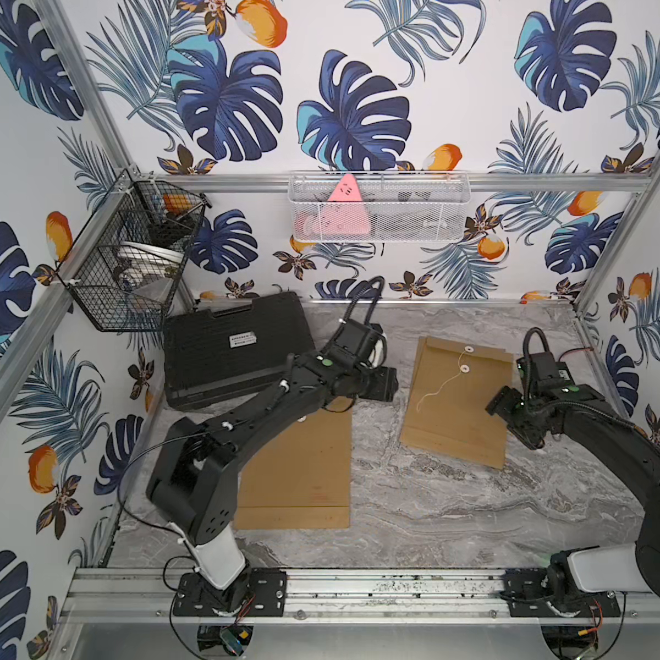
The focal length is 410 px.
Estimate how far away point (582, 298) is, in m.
1.233
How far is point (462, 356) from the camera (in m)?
1.093
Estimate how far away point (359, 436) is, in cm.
96.8
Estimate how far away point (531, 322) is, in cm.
120.0
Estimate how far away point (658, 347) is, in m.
0.947
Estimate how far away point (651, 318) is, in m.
0.969
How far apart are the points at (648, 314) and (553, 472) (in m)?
0.447
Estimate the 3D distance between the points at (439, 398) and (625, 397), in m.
0.498
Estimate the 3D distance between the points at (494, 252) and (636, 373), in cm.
47.2
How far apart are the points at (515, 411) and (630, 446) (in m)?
0.273
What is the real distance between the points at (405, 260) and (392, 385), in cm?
50.2
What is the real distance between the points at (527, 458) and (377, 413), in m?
0.358
